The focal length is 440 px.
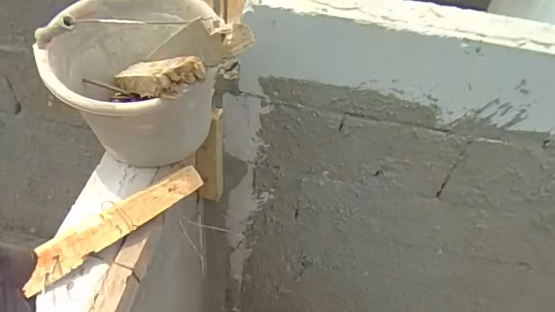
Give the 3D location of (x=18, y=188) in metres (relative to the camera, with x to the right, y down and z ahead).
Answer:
(-0.742, 0.094, 1.258)

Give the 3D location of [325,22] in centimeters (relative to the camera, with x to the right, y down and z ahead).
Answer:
(8.0, -22.3, 73.3)

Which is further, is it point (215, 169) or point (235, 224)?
point (235, 224)

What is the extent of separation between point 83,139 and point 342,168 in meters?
0.634

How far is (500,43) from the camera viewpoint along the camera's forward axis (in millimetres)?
713

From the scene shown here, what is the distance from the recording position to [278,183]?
1050 millimetres

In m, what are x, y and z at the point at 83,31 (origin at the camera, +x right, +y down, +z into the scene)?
(-0.316, -0.203, 0.712)

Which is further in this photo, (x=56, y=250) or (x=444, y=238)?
(x=444, y=238)

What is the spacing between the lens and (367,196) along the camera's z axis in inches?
40.47

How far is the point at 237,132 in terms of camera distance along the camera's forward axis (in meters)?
0.958

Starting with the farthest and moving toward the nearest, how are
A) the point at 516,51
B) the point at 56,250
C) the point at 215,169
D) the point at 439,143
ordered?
the point at 215,169
the point at 439,143
the point at 516,51
the point at 56,250

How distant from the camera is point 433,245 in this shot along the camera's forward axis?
1.122 m

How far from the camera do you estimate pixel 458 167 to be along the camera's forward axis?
0.911m

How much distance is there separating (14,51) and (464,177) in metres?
0.961

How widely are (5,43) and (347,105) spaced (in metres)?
0.686

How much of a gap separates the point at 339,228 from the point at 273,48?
1.732ft

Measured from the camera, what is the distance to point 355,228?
112.0 centimetres

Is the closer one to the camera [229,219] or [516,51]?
[516,51]

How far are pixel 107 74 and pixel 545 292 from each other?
3.969 feet

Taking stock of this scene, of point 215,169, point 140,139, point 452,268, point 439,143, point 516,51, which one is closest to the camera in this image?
point 140,139

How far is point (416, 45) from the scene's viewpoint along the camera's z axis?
736 mm

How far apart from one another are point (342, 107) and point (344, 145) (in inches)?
3.88

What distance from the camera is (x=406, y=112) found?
2.730ft
